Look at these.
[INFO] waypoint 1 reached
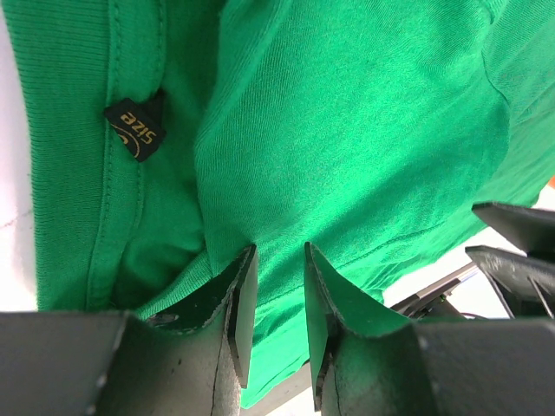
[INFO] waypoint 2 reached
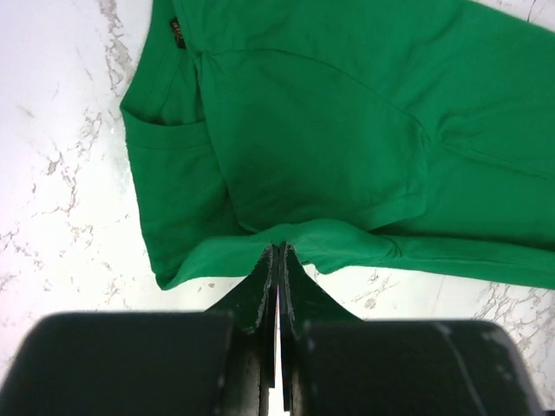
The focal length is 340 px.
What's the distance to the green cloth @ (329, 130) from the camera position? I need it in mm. ~276 mm
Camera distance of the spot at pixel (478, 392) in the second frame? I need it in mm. ~29 mm
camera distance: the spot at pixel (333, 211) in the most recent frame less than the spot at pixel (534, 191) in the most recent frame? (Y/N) Y
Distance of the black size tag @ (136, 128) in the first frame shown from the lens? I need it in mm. ~79 mm
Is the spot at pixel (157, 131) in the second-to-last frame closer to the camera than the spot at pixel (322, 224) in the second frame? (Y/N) Y
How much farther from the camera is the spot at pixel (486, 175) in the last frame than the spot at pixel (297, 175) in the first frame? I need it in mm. 198 mm
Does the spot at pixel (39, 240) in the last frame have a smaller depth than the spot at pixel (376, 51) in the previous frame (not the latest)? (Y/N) N
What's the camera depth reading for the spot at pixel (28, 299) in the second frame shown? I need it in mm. ~275 mm
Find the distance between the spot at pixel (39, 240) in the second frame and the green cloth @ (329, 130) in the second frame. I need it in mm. ~245 mm
